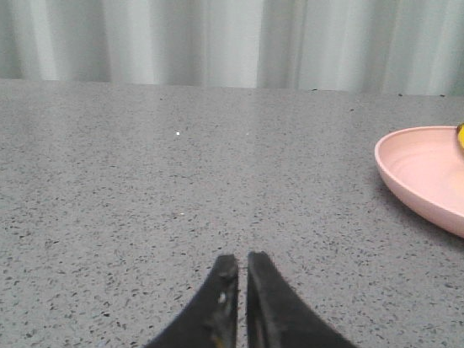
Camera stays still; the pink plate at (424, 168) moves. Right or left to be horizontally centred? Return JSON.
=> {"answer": "left"}
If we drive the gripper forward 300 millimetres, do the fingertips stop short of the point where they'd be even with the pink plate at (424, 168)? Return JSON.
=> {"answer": false}
